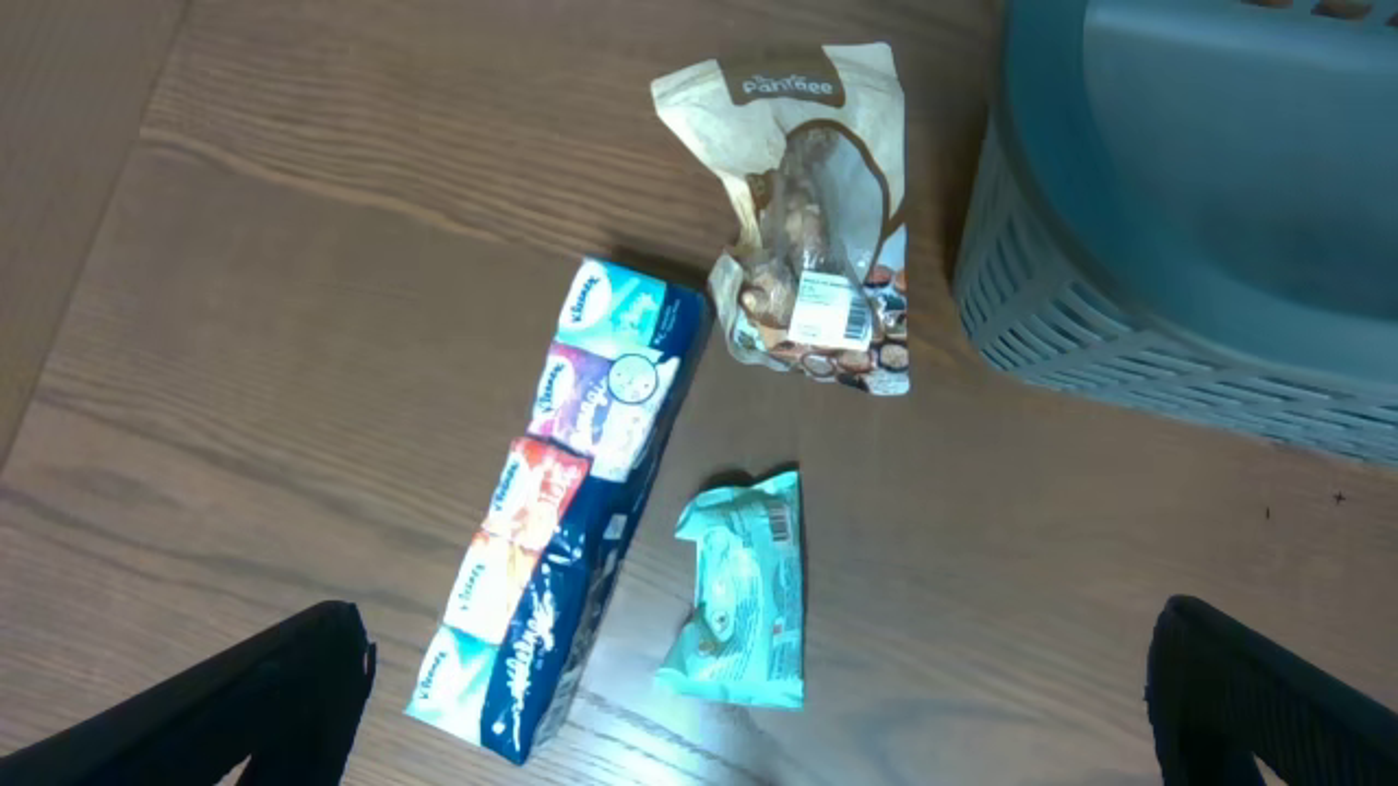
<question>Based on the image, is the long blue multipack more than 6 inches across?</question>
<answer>no</answer>
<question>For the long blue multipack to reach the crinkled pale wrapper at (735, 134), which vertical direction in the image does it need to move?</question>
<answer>up</answer>
